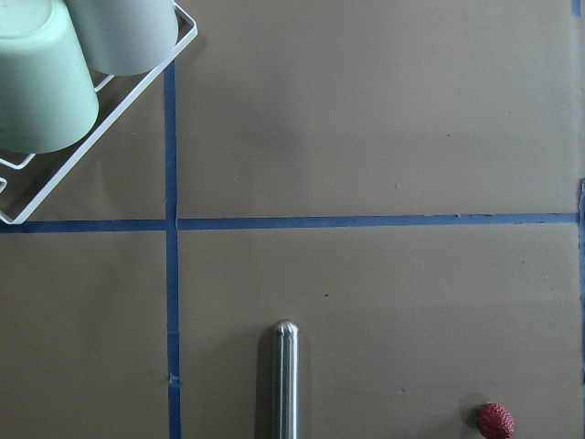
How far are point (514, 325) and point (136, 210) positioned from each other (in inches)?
14.50

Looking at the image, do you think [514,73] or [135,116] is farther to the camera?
[514,73]

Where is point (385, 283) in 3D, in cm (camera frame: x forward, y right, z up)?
(39.4, 8.6, -5.7)

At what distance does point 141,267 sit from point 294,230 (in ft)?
0.448

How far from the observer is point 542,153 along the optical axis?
42.0cm

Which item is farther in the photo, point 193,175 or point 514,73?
point 514,73

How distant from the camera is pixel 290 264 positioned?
1.255 feet

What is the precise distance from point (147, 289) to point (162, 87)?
0.175m

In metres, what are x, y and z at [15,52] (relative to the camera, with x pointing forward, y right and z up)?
(0.212, -0.139, 0.085)

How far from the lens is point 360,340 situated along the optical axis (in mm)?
390

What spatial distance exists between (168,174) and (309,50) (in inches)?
6.67

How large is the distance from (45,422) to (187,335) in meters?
0.134

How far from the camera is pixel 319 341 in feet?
1.262

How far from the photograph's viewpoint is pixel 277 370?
365 mm

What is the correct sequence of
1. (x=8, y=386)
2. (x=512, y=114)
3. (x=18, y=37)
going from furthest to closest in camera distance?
(x=512, y=114)
(x=8, y=386)
(x=18, y=37)

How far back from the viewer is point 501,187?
1.354 feet

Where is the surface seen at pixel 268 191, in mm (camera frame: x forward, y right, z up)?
(381, -22, 27)

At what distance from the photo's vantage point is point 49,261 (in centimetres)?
35.4

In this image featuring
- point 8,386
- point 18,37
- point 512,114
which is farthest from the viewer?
point 512,114

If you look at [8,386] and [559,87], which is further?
[559,87]

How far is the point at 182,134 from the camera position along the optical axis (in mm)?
371

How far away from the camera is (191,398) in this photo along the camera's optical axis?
367 millimetres

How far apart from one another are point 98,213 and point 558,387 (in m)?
0.463
